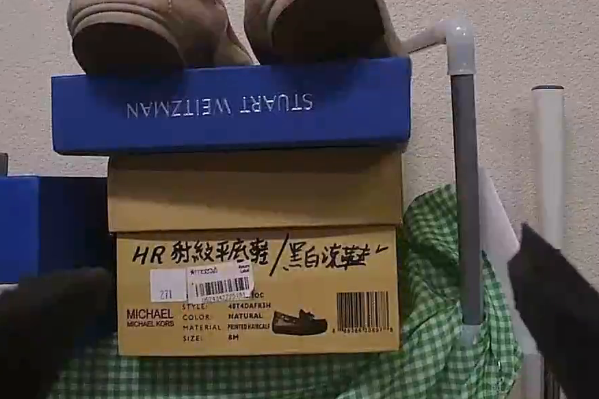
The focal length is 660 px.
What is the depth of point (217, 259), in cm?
32.5
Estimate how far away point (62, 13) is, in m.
0.662
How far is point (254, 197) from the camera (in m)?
0.322
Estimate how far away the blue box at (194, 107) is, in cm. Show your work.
True span ~ 16.5 cm
Opposite edges: (52, 112), (409, 100)
Apparent span = sqrt((409 - 52)**2 + (112 - 100)**2) = 357 px
Distance from the camera = focal length * true span / apparent span = 660 * 16.5 / 357 = 30.5 cm
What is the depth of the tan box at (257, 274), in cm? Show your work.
True span ~ 6.2 cm
Opposite edges: (256, 229), (260, 353)
Apparent span = sqrt((260 - 256)**2 + (353 - 229)**2) = 124 px
Distance from the camera = focal length * true span / apparent span = 660 * 6.2 / 124 = 33.0 cm
